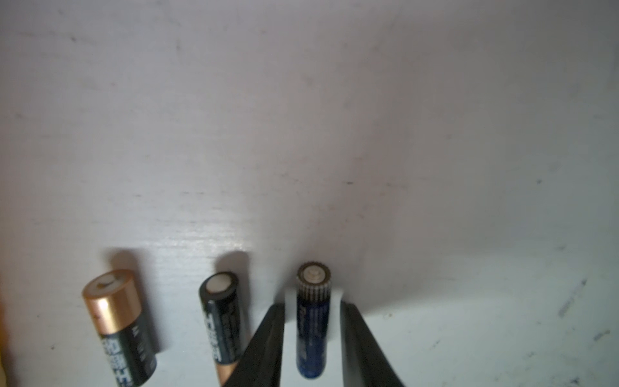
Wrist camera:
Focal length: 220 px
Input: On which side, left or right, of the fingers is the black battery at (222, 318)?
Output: left
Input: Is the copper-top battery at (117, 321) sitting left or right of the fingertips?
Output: left
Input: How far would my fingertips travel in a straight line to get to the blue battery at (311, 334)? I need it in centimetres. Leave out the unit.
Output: 1.4
